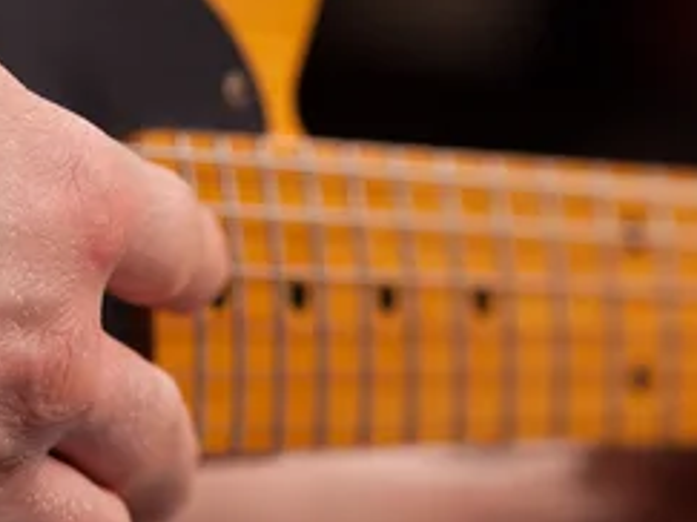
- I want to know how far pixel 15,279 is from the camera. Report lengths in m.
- about 0.476m
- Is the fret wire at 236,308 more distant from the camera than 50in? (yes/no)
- no
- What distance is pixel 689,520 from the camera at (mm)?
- about 723mm
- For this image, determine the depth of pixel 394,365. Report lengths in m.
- about 0.586m
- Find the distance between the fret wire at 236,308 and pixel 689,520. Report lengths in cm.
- about 20.3cm
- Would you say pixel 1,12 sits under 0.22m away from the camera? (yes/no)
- no
